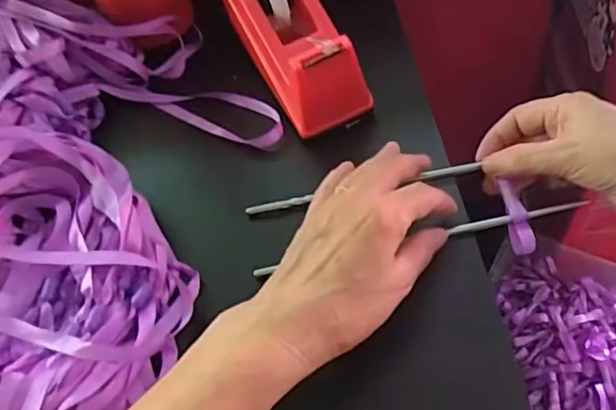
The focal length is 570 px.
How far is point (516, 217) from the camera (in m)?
0.38
